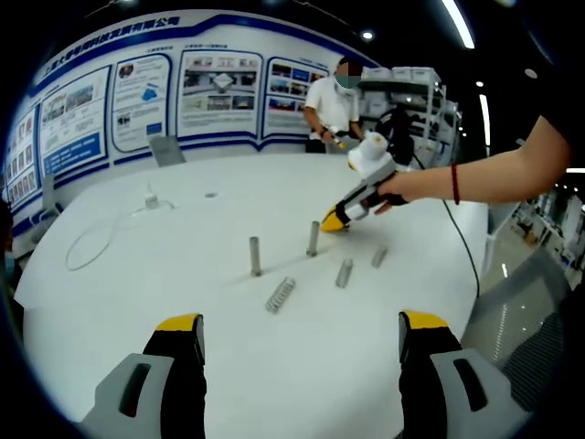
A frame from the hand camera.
The Euclidean distance from the surface at (230, 237) to the surface at (247, 109) measures 2.16 m.
Of the two, the surface at (402, 72) and the surface at (221, 254), the farther is the surface at (402, 72).
The surface at (403, 166) and the surface at (402, 72) sit about 1.51 m from each other.
The distance from the camera to the surface at (204, 97) exceeds that to the surface at (230, 237) by 1.25 m.
The straight-line distance between the surface at (221, 254) and the surface at (371, 195) is 0.26 m.
Of the pair the surface at (403, 166) and the surface at (371, 195), the one farther out is the surface at (403, 166).
Relative to the camera, the surface at (247, 109) sits at a depth of 1.94 m.
